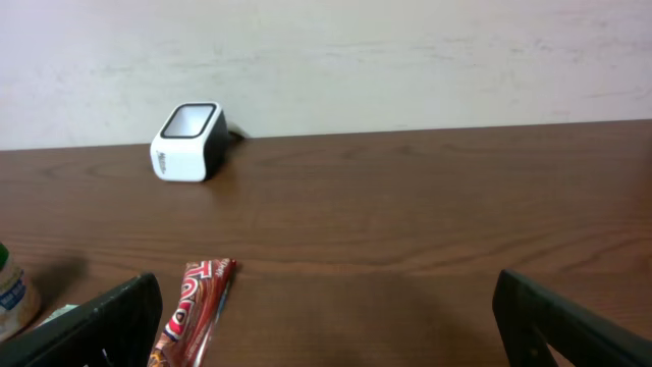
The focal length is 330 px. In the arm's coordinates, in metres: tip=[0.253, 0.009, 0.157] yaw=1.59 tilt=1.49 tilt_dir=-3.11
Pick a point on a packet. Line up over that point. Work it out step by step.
Packet: pixel (184, 342)
Spot straight below the gripper: below the image
Offset right in the image: about -0.124 m
Offset up in the image: about 0.097 m
Image right, in the arm's axes = (cos(yaw), sin(yaw)) = (cos(1.59), sin(1.59)) = (-0.019, 1.000)
Image up, in the arm's axes = (-sin(yaw), cos(yaw)) = (-1.000, -0.019)
Move = offset right * image right + offset up * image up = -0.124 * (-0.019, 1.000) + 0.097 * (-1.000, -0.019) = (-0.095, -0.126) m
Goal = tip + move = (0.253, 0.009) + (-0.095, -0.126) = (0.158, -0.117) m
Distance to move = sqrt((-0.095)^2 + (-0.126)^2) = 0.158 m
Already lined up (within 0.02 m)? 0.158 >= 0.02, so no
